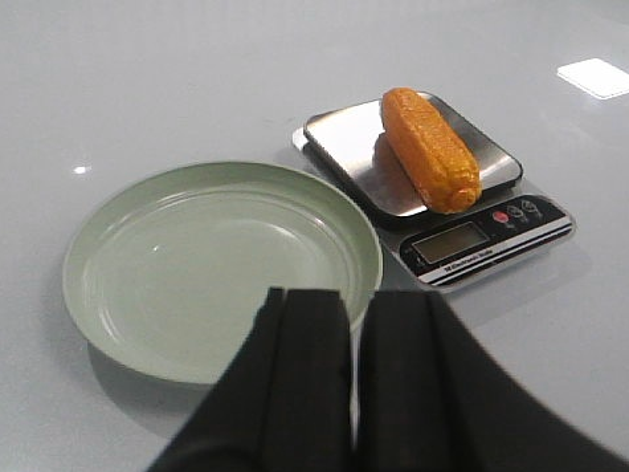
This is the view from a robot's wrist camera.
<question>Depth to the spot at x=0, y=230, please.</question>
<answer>about 47.2 centimetres</answer>
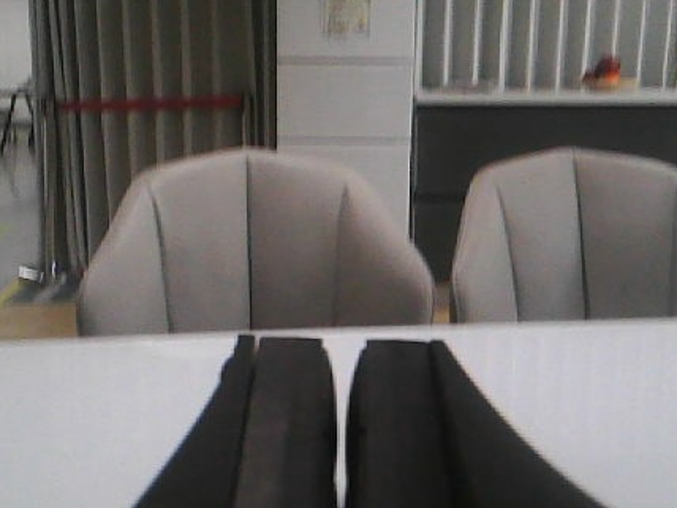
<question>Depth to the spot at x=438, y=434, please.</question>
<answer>about 9.3 centimetres</answer>
